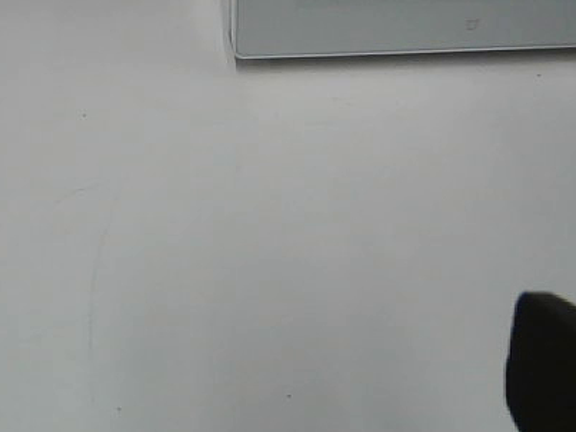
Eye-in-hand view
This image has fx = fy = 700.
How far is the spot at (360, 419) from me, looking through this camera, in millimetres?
Approximately 384 mm.

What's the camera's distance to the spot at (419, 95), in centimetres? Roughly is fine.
About 54 cm from the camera.

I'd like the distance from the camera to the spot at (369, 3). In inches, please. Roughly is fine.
About 20 in.

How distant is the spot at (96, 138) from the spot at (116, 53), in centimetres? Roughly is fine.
It comes to 9 cm.

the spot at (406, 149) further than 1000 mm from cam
nope

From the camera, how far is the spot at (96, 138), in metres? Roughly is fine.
0.50 m or so.

